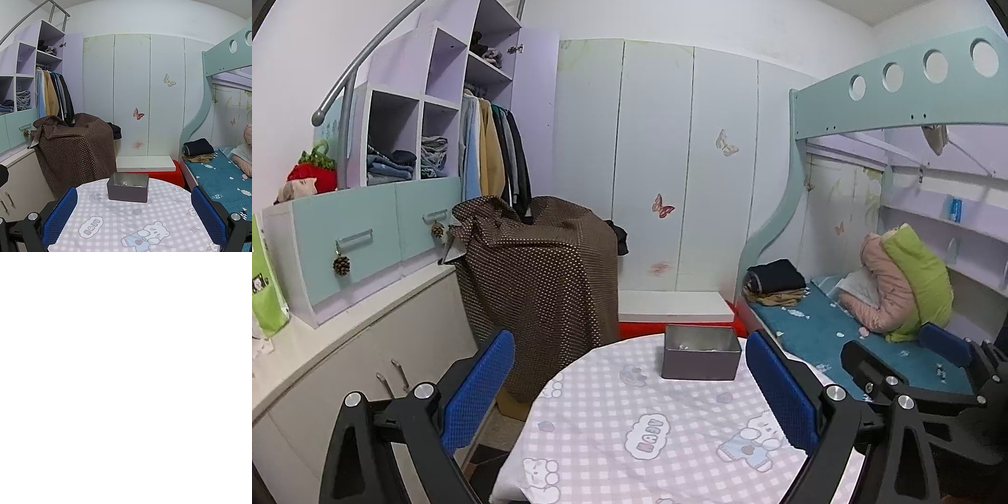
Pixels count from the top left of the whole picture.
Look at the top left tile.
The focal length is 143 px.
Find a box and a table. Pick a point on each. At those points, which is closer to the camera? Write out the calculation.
Box: pixel (127, 190), depth ≈ 46.7 cm
Table: pixel (111, 250), depth ≈ 28.9 cm
Depths: 28.9 < 46.7
Closer to the camera: table
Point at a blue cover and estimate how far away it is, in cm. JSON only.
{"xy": [249, 193], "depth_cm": 79.4}
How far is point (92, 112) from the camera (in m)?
1.53
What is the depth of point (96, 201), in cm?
48.2
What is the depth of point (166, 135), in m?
1.59
